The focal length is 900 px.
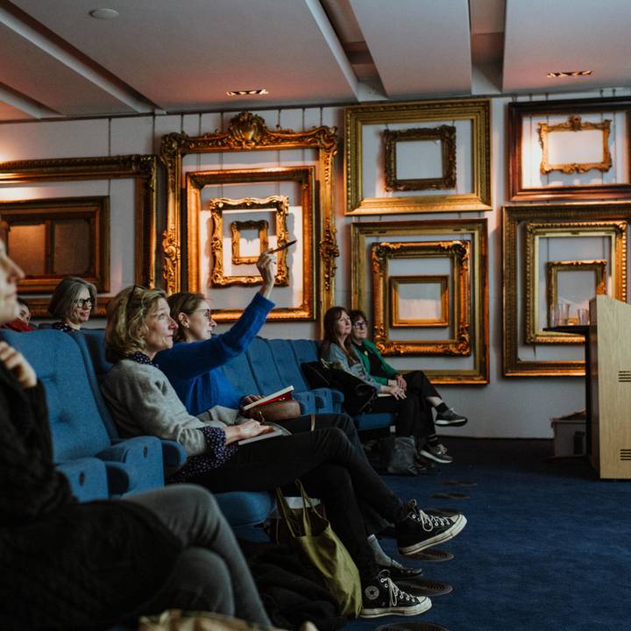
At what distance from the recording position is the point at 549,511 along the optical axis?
4.46m

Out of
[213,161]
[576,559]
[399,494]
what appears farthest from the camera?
[213,161]

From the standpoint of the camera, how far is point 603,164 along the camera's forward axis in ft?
24.5

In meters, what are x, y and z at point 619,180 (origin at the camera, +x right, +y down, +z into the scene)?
(2.52, -1.12, 7.47)

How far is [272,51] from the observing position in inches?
259

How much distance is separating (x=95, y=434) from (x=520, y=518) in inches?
95.9

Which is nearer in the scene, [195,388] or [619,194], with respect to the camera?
[195,388]

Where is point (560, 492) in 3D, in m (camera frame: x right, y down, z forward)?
(1.37, 0.99, 5.04)

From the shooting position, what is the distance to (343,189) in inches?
310

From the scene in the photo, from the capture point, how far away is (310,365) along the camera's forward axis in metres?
5.77

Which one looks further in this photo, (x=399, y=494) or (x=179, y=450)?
(x=399, y=494)

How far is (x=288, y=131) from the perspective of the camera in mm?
7898

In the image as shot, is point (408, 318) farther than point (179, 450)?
Yes

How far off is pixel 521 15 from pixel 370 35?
41.1 inches

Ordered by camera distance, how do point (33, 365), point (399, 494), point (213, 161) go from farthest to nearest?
point (213, 161) → point (399, 494) → point (33, 365)

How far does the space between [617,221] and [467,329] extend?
4.96ft

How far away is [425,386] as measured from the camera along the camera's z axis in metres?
6.54

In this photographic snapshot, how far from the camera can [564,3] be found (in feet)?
18.9

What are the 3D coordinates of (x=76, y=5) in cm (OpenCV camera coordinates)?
(-151, -195, 568)

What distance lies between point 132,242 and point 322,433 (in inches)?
219

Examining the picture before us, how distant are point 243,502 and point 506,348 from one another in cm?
516

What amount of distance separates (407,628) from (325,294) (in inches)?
207

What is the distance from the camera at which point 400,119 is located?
7.77 m
